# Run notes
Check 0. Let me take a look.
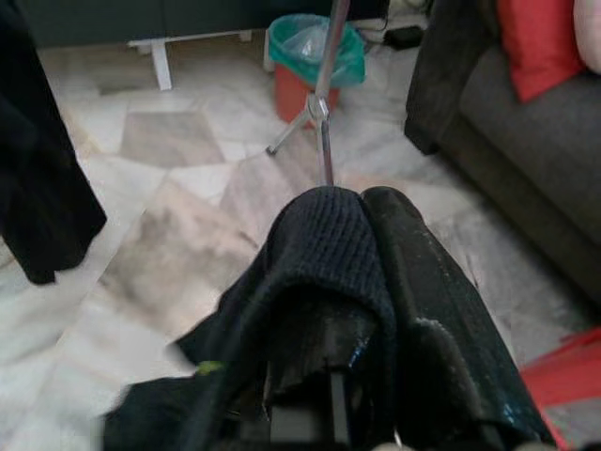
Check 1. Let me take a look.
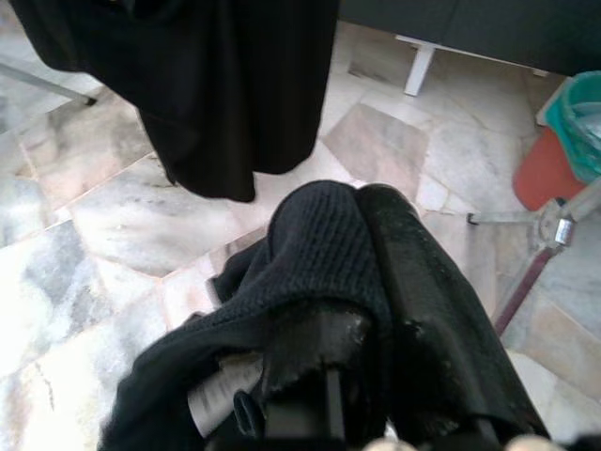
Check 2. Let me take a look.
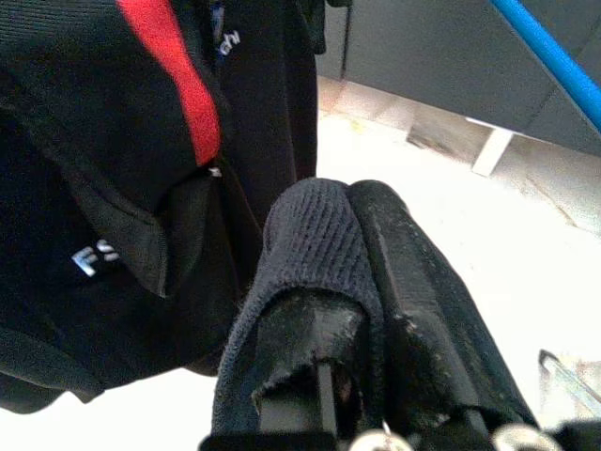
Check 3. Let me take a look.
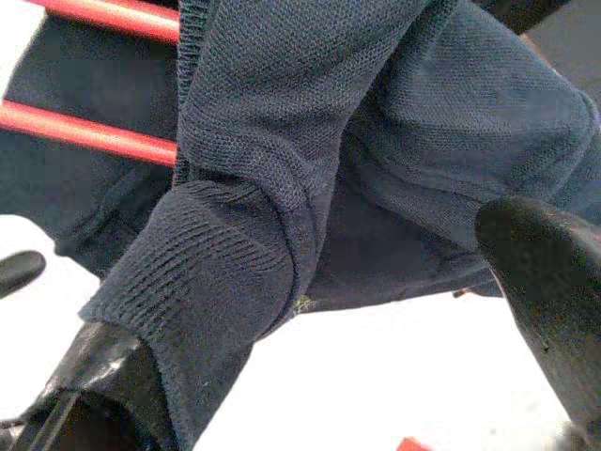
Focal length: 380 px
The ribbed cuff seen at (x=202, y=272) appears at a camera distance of 6.2 centimeters.
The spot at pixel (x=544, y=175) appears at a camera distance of 11.5 centimeters.
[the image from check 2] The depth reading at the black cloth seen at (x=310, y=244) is 6.3 centimeters.
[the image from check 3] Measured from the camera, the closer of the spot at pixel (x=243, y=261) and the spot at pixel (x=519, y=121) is the spot at pixel (x=243, y=261).
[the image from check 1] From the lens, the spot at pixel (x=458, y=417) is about 7.8 centimeters away.
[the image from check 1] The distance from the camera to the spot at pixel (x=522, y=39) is 85.1 centimeters.
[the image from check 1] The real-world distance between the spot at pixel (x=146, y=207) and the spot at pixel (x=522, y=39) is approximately 94.3 centimeters.
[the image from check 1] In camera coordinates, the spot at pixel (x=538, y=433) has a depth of 8.0 centimeters.
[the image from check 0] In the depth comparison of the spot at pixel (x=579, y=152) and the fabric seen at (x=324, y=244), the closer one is the fabric seen at (x=324, y=244).
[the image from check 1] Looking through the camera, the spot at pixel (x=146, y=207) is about 89.4 centimeters away.
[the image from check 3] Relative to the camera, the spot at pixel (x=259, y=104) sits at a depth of 7.6 centimeters.
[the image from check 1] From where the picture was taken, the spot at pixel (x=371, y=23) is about 91.4 centimeters away.
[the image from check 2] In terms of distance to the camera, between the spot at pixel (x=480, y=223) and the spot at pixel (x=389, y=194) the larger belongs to the spot at pixel (x=480, y=223).
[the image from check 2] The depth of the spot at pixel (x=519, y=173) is 91.6 centimeters.
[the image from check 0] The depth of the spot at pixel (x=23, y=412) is 67.1 centimeters.
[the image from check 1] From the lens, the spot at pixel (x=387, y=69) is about 117.2 centimeters away.
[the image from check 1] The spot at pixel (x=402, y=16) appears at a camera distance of 88.6 centimeters.
